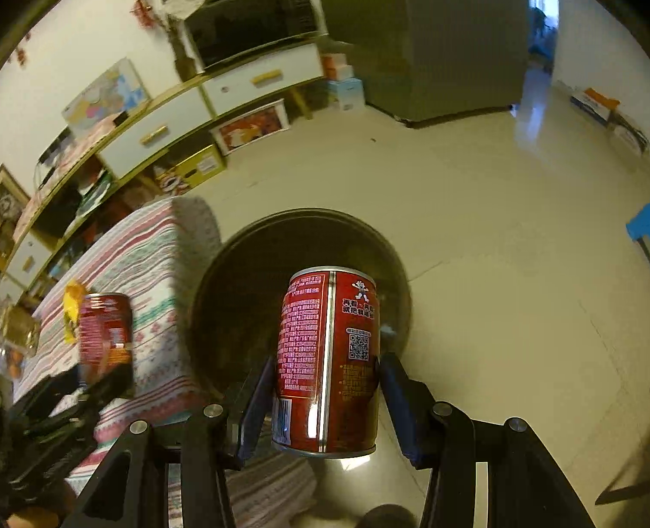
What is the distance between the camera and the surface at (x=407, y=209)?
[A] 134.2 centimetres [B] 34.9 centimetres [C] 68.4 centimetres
[C]
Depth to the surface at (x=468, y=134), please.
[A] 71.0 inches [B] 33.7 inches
[B]
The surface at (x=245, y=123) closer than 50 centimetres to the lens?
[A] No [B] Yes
[A]
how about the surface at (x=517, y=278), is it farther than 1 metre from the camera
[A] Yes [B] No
[B]
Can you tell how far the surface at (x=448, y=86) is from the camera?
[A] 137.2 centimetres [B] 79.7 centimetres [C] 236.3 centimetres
[B]
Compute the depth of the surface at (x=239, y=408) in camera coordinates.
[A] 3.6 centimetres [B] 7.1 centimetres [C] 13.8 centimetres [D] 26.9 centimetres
[B]
